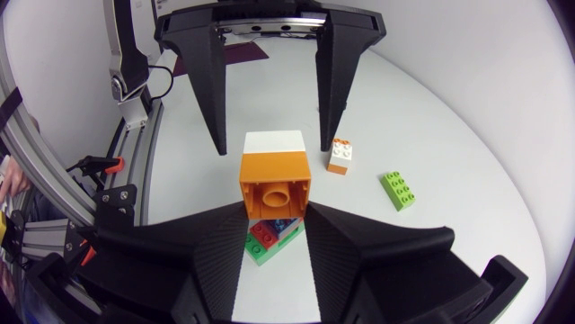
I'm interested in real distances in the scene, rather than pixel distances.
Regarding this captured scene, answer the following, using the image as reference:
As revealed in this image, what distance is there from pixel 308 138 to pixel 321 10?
28.9 centimetres

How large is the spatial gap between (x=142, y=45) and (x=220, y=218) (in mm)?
3157

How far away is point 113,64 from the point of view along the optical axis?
252 mm

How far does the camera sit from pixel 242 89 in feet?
1.692

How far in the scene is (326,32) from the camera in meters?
0.108

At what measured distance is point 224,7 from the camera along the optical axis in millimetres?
99

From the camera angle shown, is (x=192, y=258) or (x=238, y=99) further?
(x=238, y=99)

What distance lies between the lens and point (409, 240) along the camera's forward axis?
36 mm

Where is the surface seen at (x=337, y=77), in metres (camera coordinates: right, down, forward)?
(0.032, -0.041, 0.106)

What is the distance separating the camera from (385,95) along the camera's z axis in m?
0.522

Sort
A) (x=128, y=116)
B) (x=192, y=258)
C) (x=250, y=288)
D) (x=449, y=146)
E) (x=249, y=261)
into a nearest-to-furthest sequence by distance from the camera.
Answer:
(x=192, y=258)
(x=250, y=288)
(x=249, y=261)
(x=128, y=116)
(x=449, y=146)

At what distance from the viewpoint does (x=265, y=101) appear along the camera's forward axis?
473mm

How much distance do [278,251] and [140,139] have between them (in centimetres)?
32.1

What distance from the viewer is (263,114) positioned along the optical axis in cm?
43.5

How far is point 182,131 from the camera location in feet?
1.294

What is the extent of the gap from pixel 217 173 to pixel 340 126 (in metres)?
0.261

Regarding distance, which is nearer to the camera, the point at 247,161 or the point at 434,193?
the point at 247,161

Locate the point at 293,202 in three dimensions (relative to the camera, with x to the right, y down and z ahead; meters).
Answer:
(0.007, 0.027, 0.107)

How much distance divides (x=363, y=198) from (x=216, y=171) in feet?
0.788

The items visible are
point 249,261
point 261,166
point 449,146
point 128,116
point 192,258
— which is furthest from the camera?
point 449,146

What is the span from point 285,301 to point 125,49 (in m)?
0.450

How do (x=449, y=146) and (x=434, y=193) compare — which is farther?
(x=449, y=146)

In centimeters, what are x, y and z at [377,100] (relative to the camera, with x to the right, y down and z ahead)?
(26.6, -13.9, 50.1)
